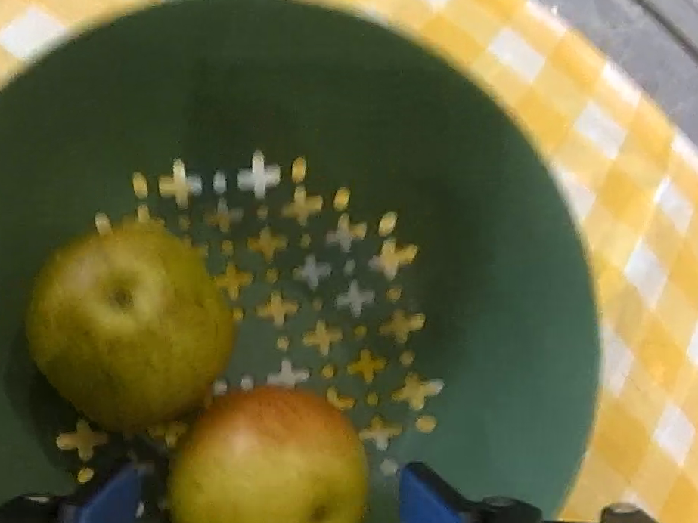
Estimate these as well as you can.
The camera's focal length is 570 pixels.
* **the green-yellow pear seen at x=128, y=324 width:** 5.7 centimeters
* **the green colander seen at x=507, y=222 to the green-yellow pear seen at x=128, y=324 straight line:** 12.3 centimeters
